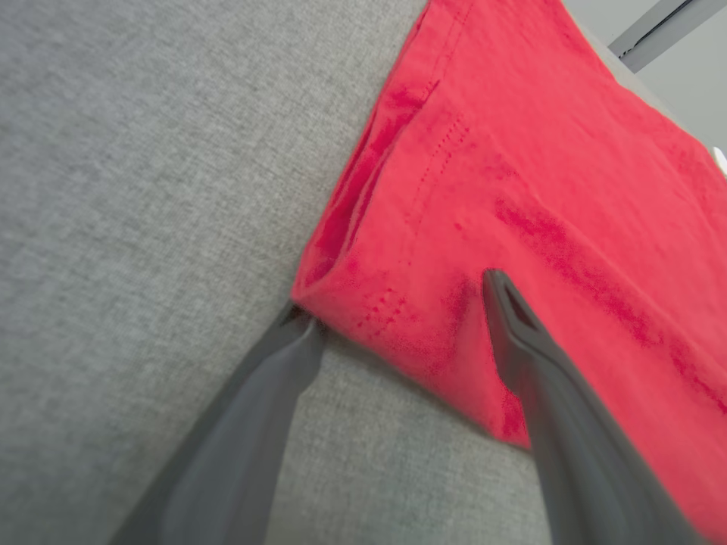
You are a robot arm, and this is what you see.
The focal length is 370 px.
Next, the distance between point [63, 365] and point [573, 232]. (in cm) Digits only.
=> 15.5
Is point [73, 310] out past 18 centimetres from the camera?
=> no
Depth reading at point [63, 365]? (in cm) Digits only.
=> 7.5
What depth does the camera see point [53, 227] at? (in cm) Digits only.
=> 7.9
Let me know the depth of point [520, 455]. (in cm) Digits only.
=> 10.7
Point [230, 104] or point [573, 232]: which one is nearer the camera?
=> point [230, 104]
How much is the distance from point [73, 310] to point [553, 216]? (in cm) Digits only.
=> 14.4
